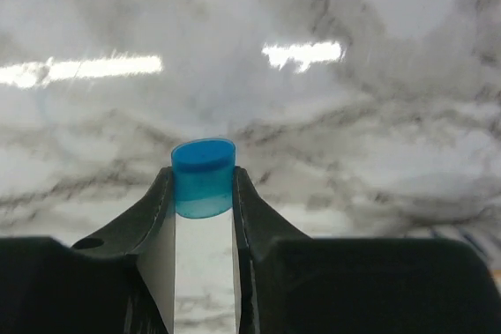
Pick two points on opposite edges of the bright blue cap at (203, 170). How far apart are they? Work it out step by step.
Physical size ≈ 3.2 cm
Edges: (203, 139), (203, 218)
Size in the image = 218 - 139 = 79 px
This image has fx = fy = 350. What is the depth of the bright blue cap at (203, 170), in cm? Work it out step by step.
Distance = focal length · physical size / size in the image = 350 · 3.2 / 79 = 14.2 cm
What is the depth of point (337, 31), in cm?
15.1
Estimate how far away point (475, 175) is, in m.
0.20
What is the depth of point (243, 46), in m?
0.15
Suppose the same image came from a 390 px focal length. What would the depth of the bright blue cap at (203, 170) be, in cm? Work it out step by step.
Distance = focal length · physical size / size in the image = 390 · 3.2 / 79 = 15.8 cm
